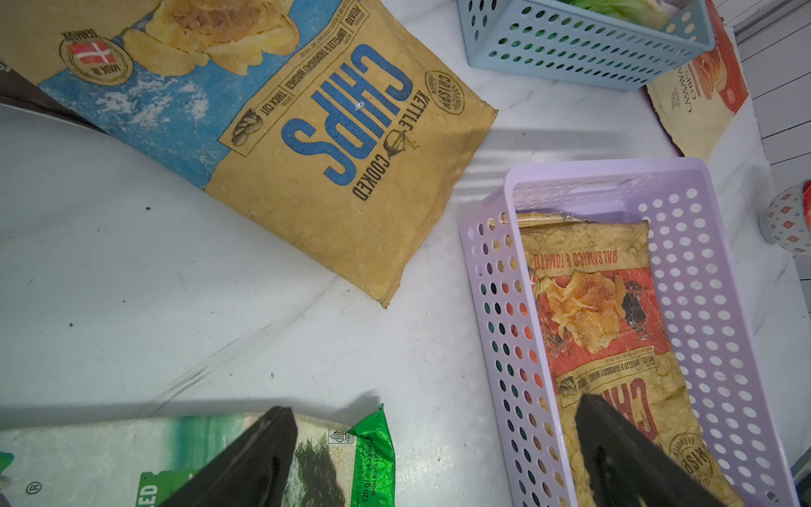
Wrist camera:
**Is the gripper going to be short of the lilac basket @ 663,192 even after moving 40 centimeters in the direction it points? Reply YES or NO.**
NO

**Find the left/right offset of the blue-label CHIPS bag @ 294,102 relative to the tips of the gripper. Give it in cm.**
left 8.6 centimeters

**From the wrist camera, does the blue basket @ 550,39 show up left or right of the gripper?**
right

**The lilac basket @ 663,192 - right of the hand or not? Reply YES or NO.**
YES

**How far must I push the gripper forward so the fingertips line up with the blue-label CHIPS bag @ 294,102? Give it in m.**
0.158 meters

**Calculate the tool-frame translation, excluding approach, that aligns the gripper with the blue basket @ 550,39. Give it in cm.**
right 12.1 centimeters, up 13.6 centimeters

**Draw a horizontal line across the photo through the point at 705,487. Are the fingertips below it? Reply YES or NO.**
NO

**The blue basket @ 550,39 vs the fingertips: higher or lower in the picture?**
higher

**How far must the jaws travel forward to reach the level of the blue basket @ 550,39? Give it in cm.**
25.5 centimeters

